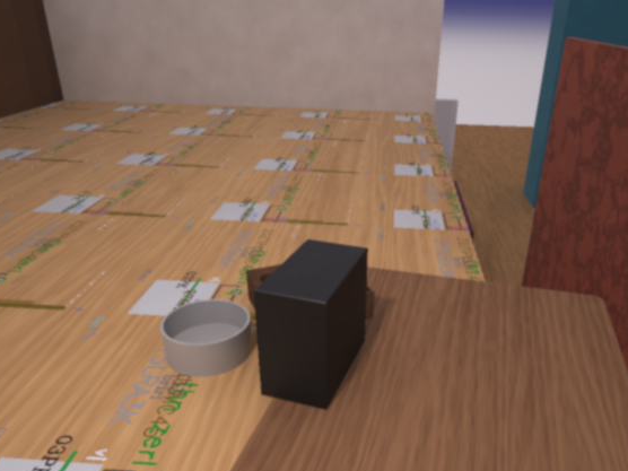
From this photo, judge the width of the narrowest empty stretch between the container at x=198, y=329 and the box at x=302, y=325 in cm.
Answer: 3.2cm.
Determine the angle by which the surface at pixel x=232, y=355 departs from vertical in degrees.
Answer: 1 degree.
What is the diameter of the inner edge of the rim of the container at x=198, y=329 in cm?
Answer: 6.9cm.
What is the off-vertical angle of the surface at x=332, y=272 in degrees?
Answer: 90 degrees.
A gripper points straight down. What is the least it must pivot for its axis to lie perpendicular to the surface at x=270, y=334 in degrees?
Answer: 90 degrees.
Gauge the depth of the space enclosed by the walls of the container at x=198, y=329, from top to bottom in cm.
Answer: 2.4cm.
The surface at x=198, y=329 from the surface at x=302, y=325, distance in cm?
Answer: 15.3cm.
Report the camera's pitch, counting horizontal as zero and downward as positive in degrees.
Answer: 23 degrees.
